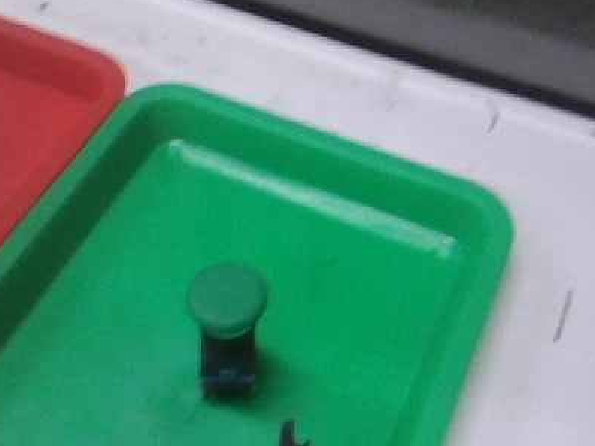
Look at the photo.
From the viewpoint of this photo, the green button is 34cm away.
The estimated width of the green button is 4cm.
